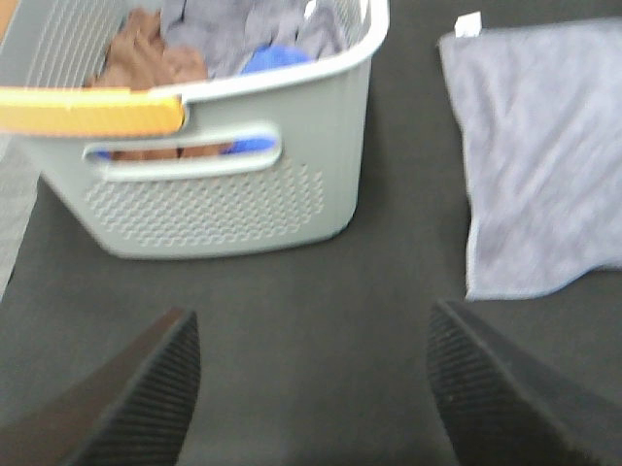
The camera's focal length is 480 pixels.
camera depth of the surface at 60,173: 12.4 in.
the surface at 269,54 distance from viewpoint: 18.8 in.
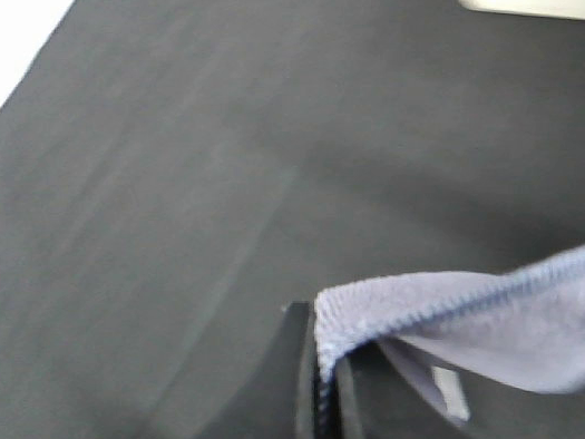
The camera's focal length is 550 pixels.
camera depth of the surface at 402,126: 16.6 in.
the surface at 457,145 distance from viewpoint: 15.5 in.
